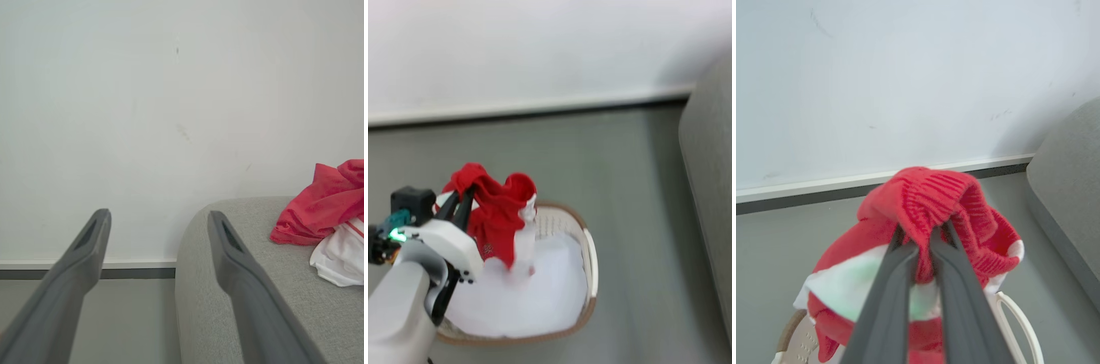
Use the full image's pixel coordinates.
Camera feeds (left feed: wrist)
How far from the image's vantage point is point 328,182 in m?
0.350

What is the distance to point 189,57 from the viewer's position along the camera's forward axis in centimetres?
49.9

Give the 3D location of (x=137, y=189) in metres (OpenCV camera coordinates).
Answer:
(-0.110, 0.018, 0.597)

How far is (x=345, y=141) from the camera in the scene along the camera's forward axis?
0.602 metres

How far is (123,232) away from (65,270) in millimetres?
593

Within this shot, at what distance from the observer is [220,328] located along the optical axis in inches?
10.56

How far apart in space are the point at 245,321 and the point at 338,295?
9.95 inches

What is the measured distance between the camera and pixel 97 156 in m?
0.554

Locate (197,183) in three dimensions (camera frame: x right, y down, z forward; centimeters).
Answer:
(3.6, 0.4, 60.9)

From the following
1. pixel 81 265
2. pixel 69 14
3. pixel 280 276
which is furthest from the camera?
pixel 69 14

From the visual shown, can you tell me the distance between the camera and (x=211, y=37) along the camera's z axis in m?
0.489

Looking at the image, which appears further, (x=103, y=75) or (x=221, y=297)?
(x=103, y=75)

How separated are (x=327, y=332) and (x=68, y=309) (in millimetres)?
252

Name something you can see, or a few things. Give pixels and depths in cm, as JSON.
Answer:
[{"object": "white wall", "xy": [143, 101], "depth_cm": 52.0}]

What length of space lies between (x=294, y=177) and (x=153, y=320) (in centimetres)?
49.6

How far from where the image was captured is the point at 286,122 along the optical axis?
1.872ft

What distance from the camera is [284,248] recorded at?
328 mm

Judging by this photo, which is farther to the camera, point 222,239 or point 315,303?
point 315,303
